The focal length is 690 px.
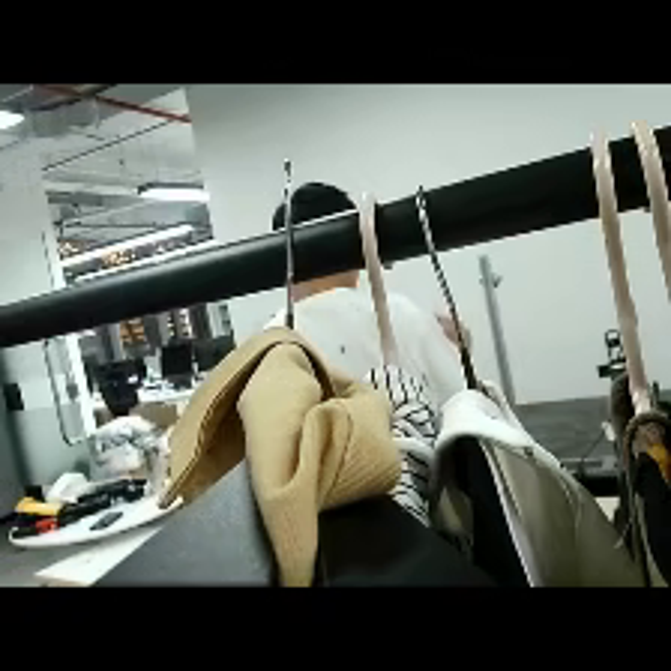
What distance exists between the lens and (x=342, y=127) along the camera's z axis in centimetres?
344.1

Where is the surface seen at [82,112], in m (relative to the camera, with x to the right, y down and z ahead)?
(-1.322, -1.641, 4.366)

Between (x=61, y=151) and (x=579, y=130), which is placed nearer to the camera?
(x=579, y=130)

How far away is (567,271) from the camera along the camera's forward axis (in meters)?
3.336

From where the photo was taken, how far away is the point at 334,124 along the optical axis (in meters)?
3.456

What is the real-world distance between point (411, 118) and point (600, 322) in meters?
1.337

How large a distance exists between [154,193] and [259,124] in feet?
4.101

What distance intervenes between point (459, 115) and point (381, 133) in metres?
0.377

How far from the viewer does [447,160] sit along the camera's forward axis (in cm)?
326.1

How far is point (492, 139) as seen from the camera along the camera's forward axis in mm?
3175

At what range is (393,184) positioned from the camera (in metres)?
3.367

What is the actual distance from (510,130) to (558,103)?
220mm

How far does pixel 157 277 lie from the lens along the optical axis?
0.351m

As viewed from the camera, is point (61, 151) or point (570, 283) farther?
point (61, 151)

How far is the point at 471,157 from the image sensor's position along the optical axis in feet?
10.558

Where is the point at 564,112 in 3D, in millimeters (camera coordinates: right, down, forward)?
(1212, -1143, 3045)

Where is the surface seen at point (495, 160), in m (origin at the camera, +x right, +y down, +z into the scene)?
(0.949, -0.974, 3.179)

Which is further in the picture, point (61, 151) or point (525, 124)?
point (61, 151)

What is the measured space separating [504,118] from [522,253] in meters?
0.651

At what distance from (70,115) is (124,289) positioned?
177.58 inches

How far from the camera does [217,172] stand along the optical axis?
374.9cm
